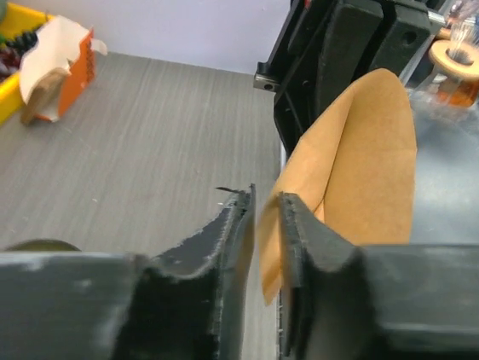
The approach depth from the fingertips to the paper at x=349, y=168 is about 2 centimeters.
Relative to my fingers, the paper at x=349, y=168 is on my right.
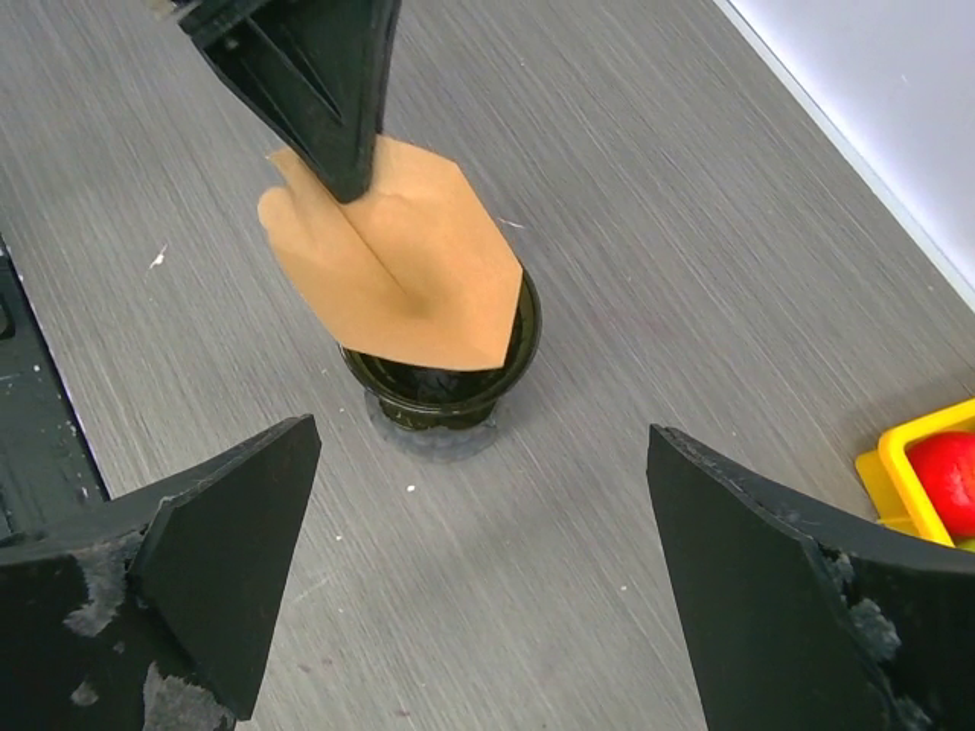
The approach depth from the fingertips to the paper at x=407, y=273 is about 11 centimeters.
Relative to my fingers, the paper is on my left.
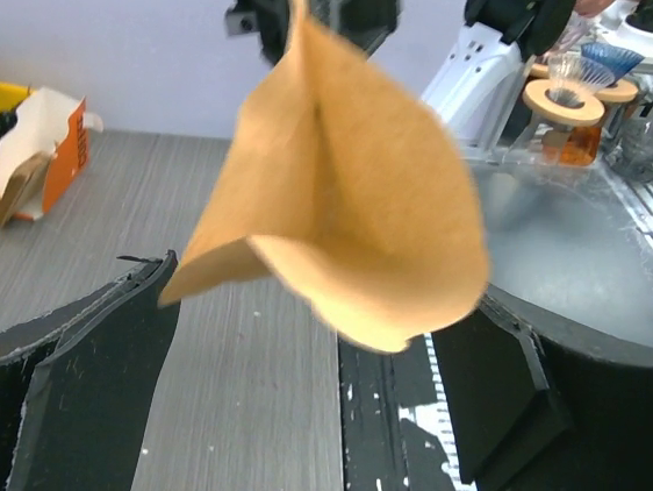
Relative to my fingers, the paper at x=343, y=197 is on my right.
